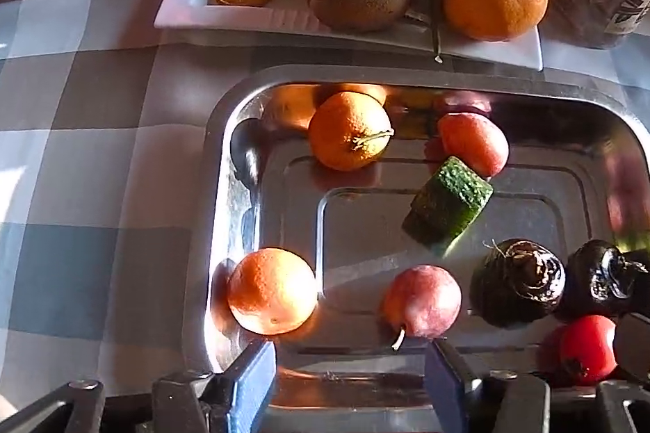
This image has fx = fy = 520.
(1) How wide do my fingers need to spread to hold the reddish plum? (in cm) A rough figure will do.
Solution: 4 centimetres.
